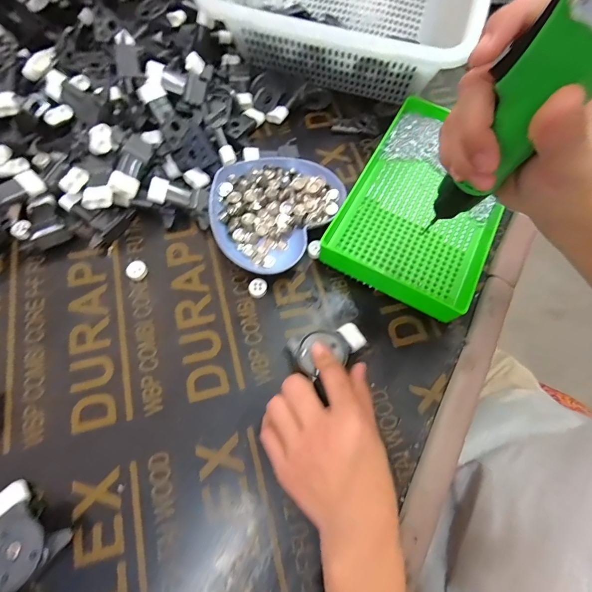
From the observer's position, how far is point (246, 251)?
0.355 meters

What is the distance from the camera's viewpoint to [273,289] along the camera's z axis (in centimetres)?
34.4

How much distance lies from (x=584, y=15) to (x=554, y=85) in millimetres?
26

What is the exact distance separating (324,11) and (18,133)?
428 mm

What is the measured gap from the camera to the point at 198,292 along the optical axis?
13.37 inches

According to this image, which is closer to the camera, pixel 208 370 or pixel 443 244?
pixel 208 370

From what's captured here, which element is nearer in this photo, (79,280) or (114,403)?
(114,403)

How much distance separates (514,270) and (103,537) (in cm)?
44.9

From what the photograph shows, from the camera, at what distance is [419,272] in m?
0.346

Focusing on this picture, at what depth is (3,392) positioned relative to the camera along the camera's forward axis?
300 millimetres

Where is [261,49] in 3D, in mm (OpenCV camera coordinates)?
(-42, -303, 414)

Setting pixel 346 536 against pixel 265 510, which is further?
pixel 265 510

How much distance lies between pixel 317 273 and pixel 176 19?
35.6cm

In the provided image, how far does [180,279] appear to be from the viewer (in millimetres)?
343

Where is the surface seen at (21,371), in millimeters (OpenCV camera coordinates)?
(-247, 68, 305)

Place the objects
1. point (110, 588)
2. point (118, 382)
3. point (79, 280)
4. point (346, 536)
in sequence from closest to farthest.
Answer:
point (346, 536) < point (110, 588) < point (118, 382) < point (79, 280)

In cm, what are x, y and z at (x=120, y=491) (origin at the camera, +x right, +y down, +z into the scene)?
(-14.0, 15.6, 27.0)

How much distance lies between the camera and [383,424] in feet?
0.977

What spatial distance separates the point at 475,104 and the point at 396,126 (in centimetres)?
26.5

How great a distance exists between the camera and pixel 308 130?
433 mm

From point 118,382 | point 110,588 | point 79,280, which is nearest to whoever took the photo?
point 110,588

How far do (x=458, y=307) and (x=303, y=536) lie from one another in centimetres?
23.0

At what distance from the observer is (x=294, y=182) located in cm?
37.3
